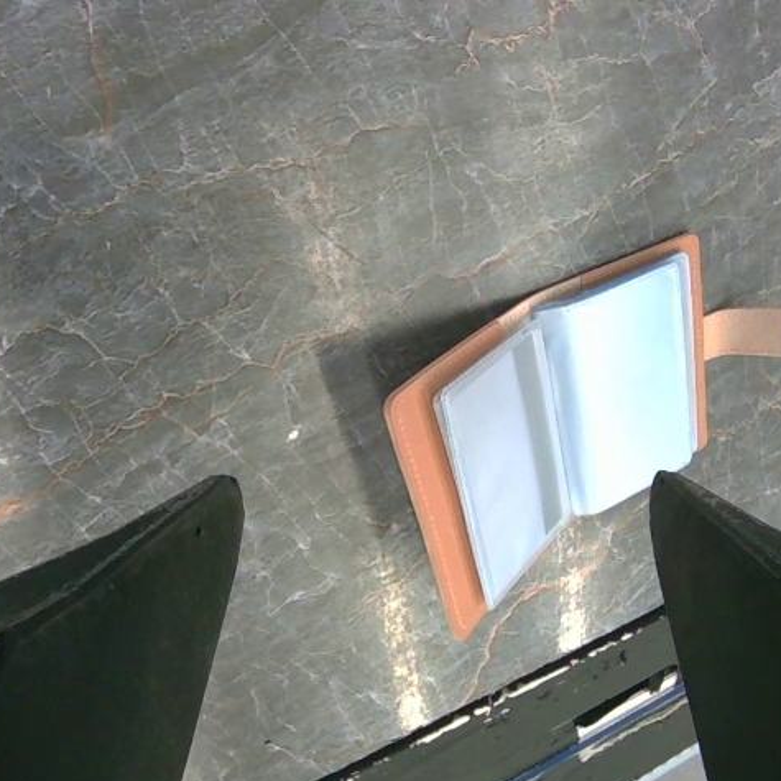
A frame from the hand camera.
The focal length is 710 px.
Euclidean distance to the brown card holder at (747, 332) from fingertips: 20.9cm.
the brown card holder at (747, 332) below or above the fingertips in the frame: Above.
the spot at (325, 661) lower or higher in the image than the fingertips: Lower.
